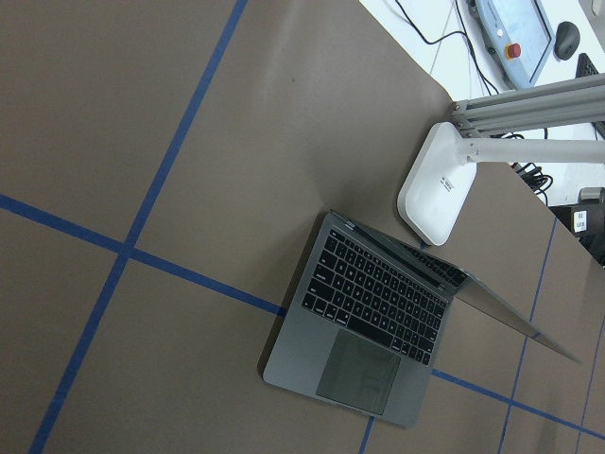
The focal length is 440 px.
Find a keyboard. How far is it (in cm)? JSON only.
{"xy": [355, 290], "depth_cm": 56.8}
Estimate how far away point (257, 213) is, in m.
0.481
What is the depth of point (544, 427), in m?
0.955
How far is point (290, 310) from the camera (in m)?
0.507
